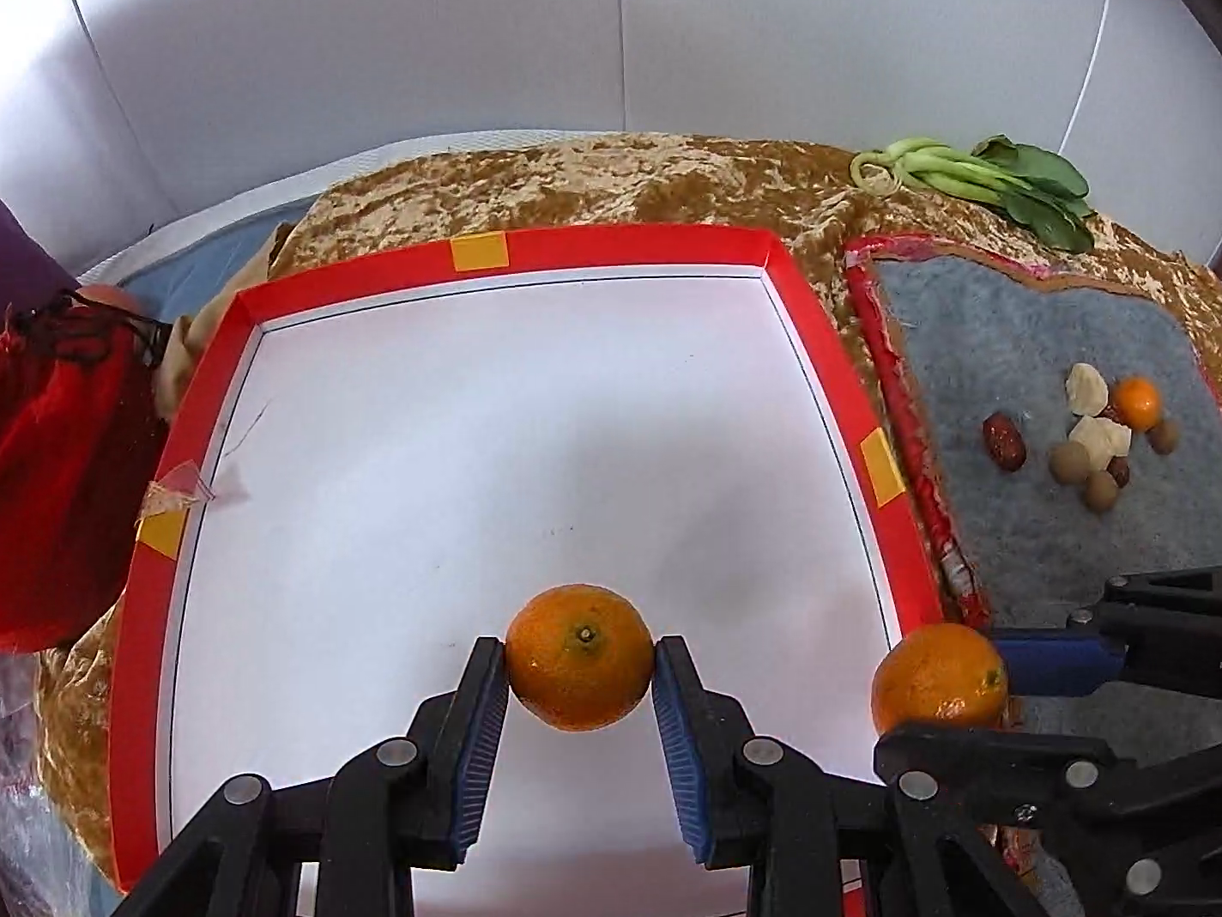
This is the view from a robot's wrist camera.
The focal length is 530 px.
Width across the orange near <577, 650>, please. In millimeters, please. About 32 mm.
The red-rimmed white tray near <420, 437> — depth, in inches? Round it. It's roughly 7 in from the lens.
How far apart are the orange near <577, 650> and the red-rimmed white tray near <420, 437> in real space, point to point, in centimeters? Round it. They're about 12 cm apart.
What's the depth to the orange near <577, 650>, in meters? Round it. About 0.11 m from the camera.
